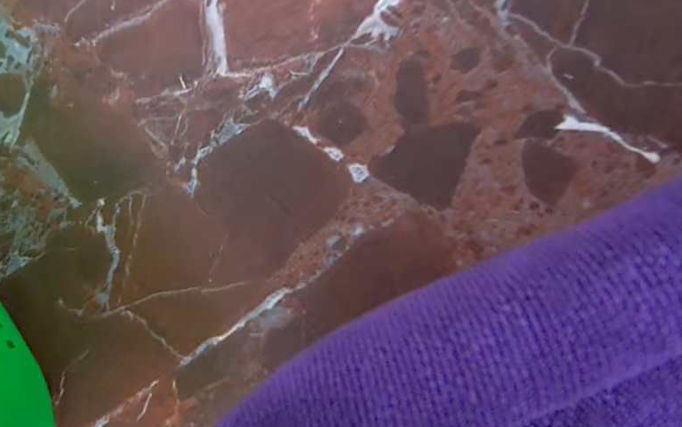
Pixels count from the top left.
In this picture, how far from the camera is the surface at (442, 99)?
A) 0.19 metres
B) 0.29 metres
A) 0.19 metres
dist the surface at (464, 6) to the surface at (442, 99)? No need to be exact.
0.03 metres
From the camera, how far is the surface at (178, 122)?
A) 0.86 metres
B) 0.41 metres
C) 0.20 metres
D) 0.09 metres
C) 0.20 metres
